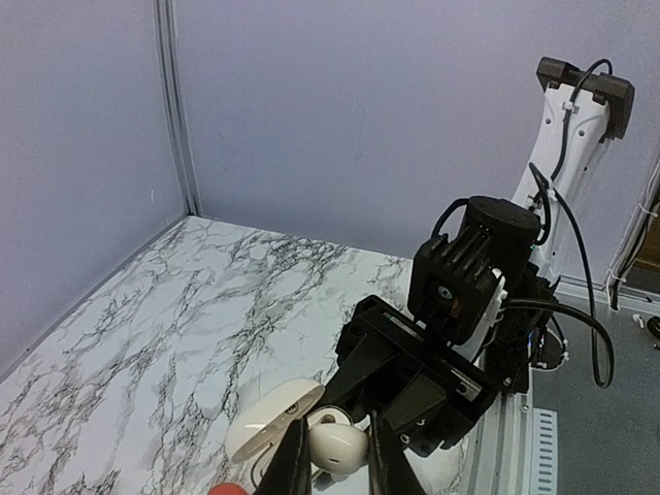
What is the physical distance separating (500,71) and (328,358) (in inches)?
21.07

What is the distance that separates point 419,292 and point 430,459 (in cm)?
30.7

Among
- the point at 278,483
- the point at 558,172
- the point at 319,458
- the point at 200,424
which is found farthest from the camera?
the point at 200,424

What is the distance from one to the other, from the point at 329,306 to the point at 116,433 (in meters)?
0.383

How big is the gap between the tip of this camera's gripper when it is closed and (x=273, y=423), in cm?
4.8

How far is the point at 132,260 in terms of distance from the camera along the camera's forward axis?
2.213 feet

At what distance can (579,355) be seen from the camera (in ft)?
1.502

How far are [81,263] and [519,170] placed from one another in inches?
34.36

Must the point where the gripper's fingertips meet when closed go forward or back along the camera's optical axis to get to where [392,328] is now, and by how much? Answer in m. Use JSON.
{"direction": "forward", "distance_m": 0.102}

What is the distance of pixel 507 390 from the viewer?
417mm

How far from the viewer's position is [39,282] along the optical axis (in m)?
0.490

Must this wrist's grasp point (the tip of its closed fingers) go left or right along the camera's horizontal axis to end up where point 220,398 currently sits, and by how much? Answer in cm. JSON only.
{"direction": "left", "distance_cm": 15.6}

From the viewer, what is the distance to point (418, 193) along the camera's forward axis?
2.168 feet

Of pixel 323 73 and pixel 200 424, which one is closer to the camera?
pixel 200 424

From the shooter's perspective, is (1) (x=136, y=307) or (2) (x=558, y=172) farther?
(1) (x=136, y=307)

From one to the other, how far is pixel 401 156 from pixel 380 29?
240mm

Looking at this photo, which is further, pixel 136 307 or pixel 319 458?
pixel 136 307

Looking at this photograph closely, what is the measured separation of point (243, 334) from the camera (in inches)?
20.30

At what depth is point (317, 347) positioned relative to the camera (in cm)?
49.9

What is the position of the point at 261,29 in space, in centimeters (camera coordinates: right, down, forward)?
(-14.6, -43.9, 57.2)

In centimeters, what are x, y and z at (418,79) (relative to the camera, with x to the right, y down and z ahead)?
(14.1, -30.2, 54.1)

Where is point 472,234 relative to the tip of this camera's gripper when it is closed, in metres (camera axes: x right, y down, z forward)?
(0.057, -0.062, 0.047)

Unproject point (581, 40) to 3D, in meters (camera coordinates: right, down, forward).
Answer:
(0.401, -0.350, 0.398)

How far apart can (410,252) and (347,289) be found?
0.211 meters

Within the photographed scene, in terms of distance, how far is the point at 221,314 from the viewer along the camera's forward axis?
55.3 cm

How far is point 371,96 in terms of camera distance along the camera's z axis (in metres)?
0.587

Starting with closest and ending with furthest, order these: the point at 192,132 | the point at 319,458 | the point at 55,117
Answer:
the point at 319,458, the point at 55,117, the point at 192,132
